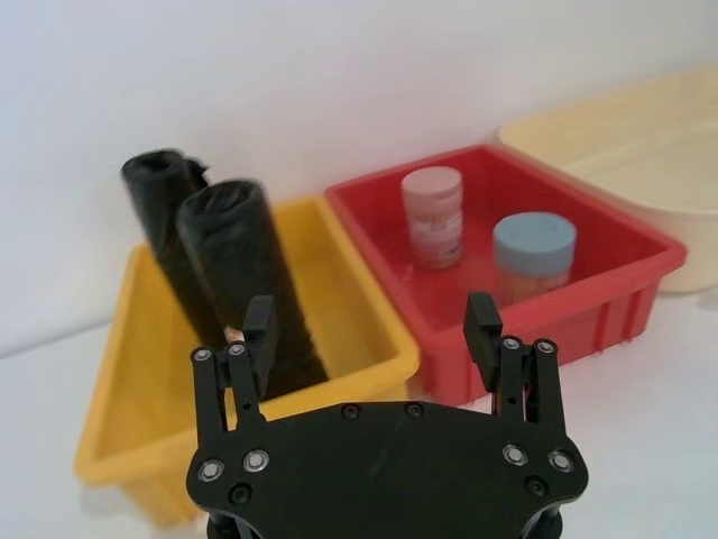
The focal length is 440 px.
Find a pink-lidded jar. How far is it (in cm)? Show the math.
Position in the image: (432, 188)
Edges: (431, 167), (431, 267)
Span in the image = 267 - 167 = 100 px
Physical span ≈ 8.8 cm
Distance from the camera = focal length × physical span / span in the image = 440 × 8.8 / 100 = 38.7 cm
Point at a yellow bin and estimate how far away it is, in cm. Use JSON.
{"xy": [138, 437], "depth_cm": 25.9}
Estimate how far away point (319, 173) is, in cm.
43.2
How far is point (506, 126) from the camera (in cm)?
47.5
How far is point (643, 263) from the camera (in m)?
0.27
